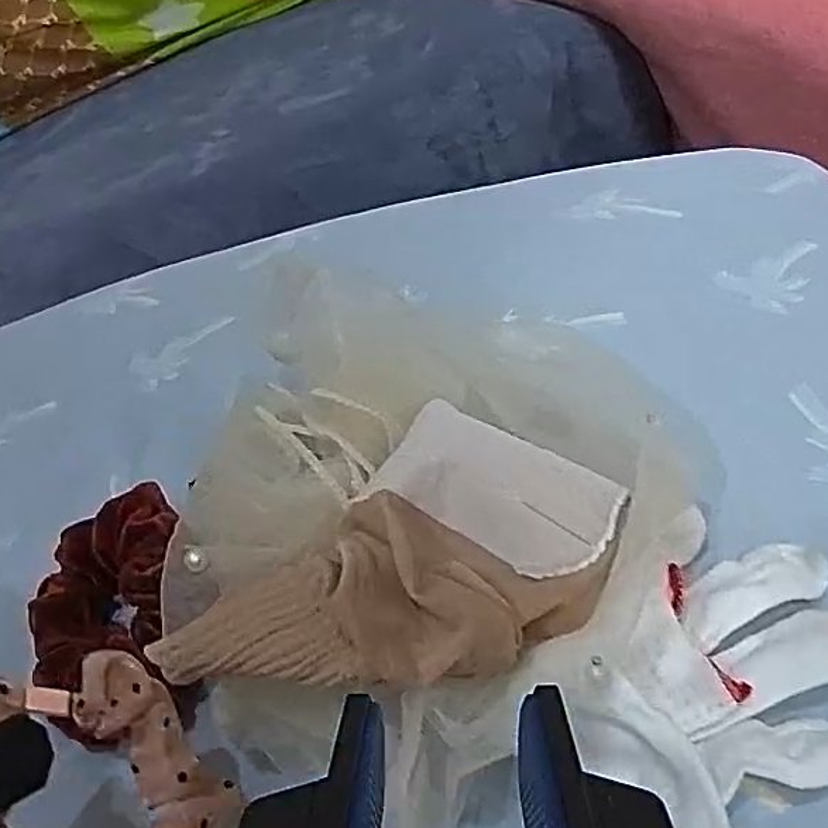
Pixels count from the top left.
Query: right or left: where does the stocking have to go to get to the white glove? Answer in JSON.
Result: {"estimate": "right"}
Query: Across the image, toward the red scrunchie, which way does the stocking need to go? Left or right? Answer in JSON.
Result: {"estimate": "left"}
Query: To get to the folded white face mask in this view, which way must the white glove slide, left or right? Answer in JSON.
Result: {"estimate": "left"}
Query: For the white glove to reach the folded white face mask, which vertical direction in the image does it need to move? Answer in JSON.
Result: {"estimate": "up"}
